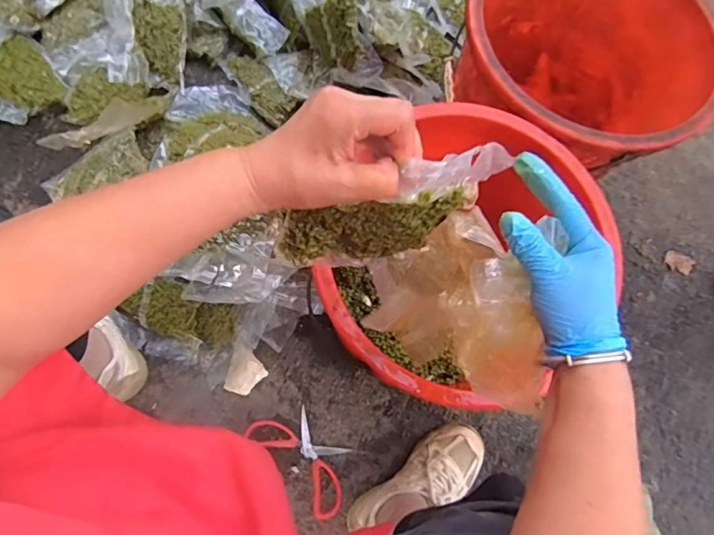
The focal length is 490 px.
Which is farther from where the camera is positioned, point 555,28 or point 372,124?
point 555,28

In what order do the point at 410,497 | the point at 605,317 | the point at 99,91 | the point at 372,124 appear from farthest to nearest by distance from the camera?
the point at 99,91
the point at 410,497
the point at 605,317
the point at 372,124

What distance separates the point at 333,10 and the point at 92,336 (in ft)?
2.061

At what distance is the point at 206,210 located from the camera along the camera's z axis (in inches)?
12.04

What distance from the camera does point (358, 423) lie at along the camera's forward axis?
80.9 centimetres

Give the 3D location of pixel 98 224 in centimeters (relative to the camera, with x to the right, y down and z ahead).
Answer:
(-15.5, -2.6, 29.0)

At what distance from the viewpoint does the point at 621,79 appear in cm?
82.1

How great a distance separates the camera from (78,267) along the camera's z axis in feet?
0.925

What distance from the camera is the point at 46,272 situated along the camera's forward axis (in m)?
0.273

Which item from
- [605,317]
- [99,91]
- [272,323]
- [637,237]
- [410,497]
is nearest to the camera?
[605,317]

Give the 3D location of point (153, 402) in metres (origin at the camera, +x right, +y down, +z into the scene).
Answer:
(-0.326, 0.217, 0.777)

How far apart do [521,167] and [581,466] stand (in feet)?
0.697

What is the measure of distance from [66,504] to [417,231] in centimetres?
35.9

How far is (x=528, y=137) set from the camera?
601mm

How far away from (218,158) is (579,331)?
262 mm

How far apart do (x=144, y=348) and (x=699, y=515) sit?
0.943m

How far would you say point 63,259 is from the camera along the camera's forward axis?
27.8cm

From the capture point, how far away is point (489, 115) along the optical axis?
23.87 inches

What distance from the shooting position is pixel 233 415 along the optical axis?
0.781 meters

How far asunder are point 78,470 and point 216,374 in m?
0.392

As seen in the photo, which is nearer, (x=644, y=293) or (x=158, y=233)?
(x=158, y=233)

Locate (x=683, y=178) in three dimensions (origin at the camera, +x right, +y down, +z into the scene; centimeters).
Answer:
(63.5, -17.4, 99.2)

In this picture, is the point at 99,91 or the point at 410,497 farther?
the point at 99,91
